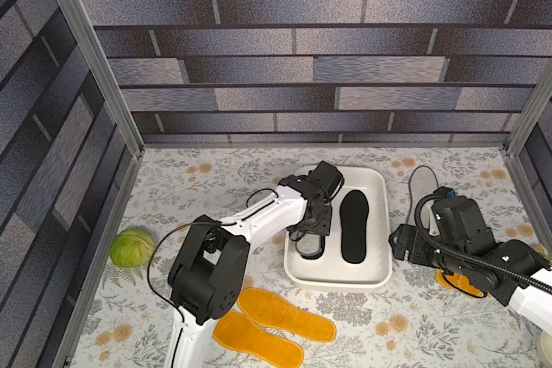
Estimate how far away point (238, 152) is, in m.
1.221
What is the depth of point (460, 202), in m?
0.605
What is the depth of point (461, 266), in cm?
60.8
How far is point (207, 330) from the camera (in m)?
0.572
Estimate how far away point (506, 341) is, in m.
0.862
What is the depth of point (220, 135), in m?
1.254
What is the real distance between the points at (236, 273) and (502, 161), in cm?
96.8
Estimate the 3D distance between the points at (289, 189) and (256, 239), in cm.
14.1
